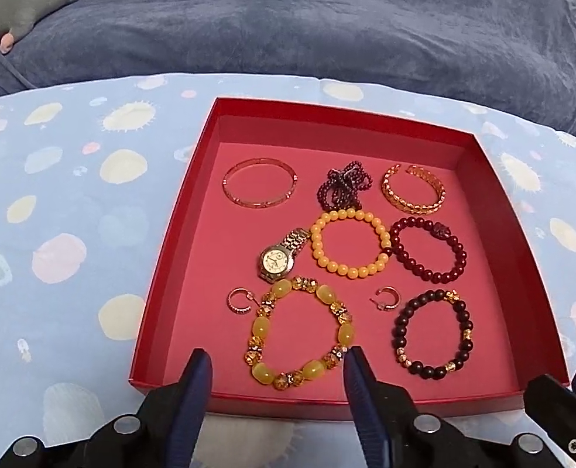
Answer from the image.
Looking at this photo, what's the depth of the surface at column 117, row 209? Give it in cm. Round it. 27
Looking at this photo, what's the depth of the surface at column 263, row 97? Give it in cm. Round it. 39
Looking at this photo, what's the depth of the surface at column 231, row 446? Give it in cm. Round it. 17
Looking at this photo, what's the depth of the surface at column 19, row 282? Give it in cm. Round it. 22
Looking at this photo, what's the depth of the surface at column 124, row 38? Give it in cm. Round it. 71
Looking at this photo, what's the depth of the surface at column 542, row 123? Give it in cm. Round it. 86
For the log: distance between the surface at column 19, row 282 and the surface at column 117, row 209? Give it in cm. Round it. 10
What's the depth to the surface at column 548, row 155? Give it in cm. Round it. 40
